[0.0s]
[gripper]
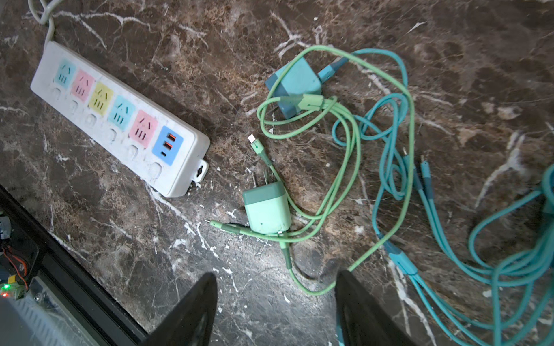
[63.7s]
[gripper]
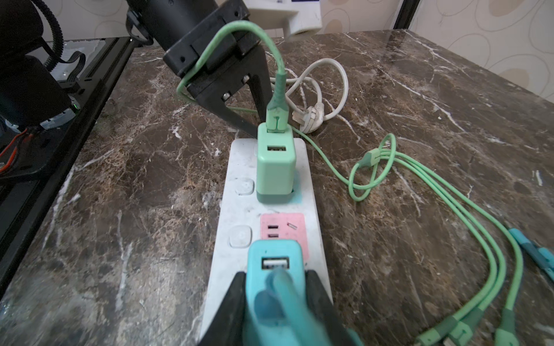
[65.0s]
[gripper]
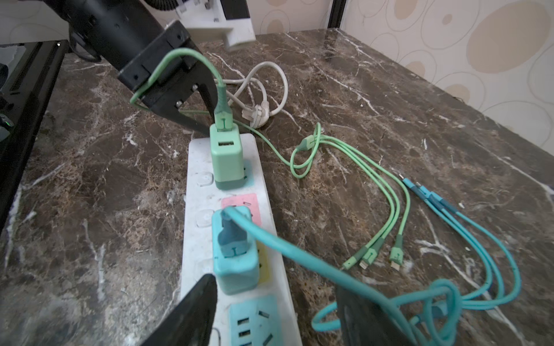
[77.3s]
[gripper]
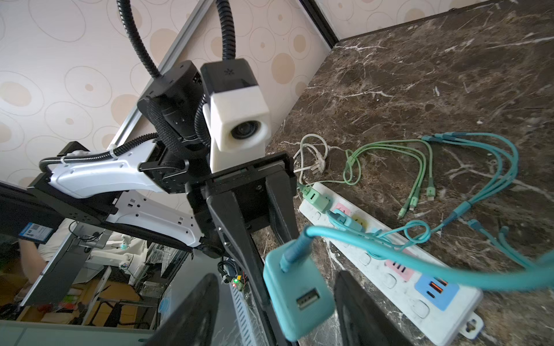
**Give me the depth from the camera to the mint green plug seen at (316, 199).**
The depth is 37.2 centimeters.

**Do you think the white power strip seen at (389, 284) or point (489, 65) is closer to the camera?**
The white power strip seen at (389, 284) is nearer.

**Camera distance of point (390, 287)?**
Its depth is about 26.8 centimeters.

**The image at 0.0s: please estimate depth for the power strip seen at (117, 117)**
Its depth is about 24.4 centimeters.

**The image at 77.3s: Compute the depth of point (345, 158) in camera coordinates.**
Depth: 46.8 centimeters.

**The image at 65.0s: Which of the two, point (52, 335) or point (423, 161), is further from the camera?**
Point (423, 161), it's more distant.

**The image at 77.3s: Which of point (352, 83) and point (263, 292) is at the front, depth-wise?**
Point (263, 292) is closer.

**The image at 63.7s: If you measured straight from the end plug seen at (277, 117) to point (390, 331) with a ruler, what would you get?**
Straight line: 15.7 centimeters.

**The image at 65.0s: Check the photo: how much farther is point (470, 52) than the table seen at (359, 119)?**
Roughly 6.7 centimeters.

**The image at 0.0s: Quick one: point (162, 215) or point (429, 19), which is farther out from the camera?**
Point (162, 215) sits farther back.

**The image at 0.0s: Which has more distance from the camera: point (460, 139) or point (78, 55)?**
That's point (78, 55).

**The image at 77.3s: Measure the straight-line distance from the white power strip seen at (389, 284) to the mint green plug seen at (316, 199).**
They're about 16.3 centimeters apart.

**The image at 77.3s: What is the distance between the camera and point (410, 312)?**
Maybe 24.3 centimeters.

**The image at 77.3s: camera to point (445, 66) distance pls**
That's 38.6 centimeters.

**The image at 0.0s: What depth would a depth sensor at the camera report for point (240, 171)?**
It's 23.1 centimeters away.

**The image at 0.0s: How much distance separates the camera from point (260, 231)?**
Estimated at 19.0 centimeters.

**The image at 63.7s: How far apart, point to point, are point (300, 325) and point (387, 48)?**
My estimate is 56.2 centimeters.

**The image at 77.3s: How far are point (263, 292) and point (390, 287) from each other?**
23.3 centimeters or so.

